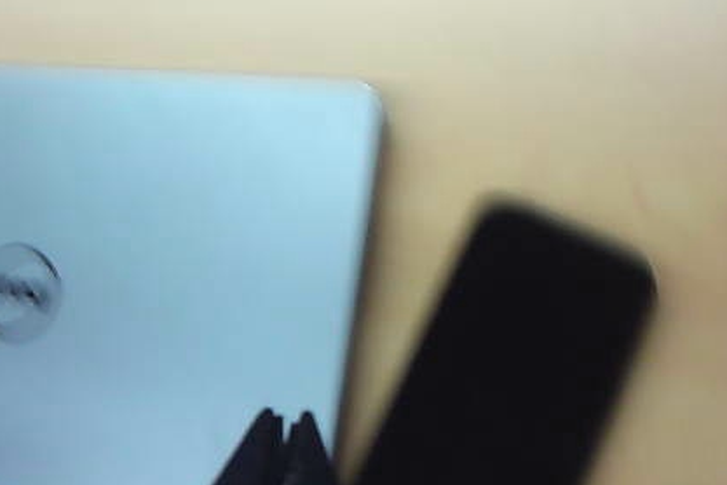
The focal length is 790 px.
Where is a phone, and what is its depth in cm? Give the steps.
Position in the image: (480, 454)
Endpoints: (412, 364), (596, 444)
Span in the image = sqrt((596 - 412)^2 + (444 - 364)^2) = 201 px
Real span: about 7.8 cm
Distance = focal length * real span / span in the image = 790 * 7.8 / 201 = 30.7 cm
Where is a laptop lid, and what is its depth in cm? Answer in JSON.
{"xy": [112, 260], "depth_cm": 37.6}
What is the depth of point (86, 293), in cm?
37.2
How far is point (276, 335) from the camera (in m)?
0.345
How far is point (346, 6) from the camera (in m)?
0.429
